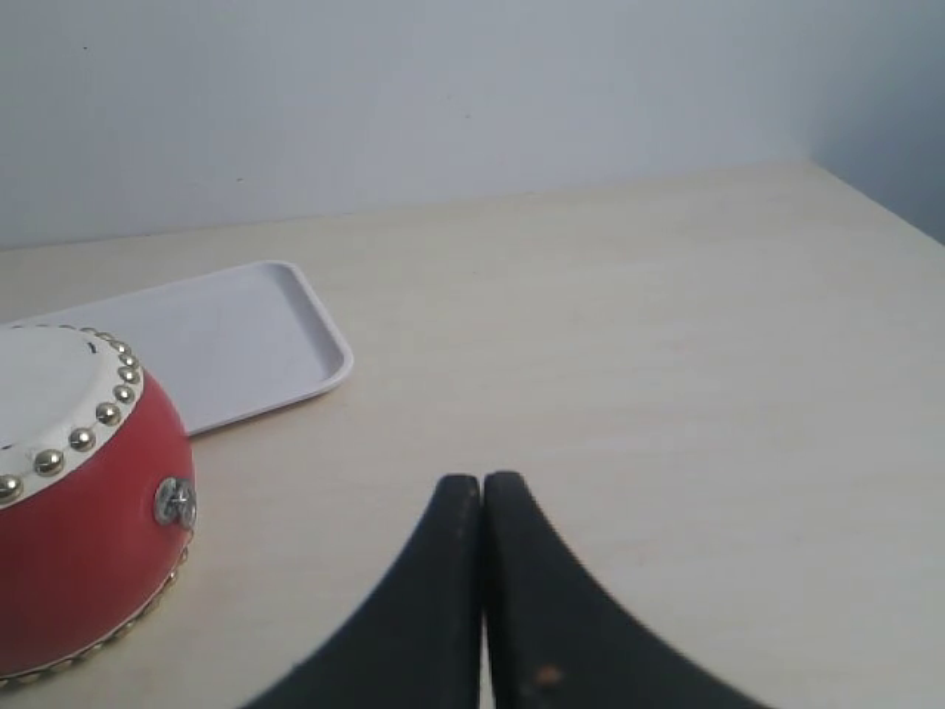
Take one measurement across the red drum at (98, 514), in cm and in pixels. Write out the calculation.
Actual size: about 13.1 cm
Edges: (98, 331), (98, 647)
Size in pixels = 647 - 331 = 316 px
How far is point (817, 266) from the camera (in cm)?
54.9
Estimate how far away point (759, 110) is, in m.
0.672
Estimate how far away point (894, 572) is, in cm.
32.3
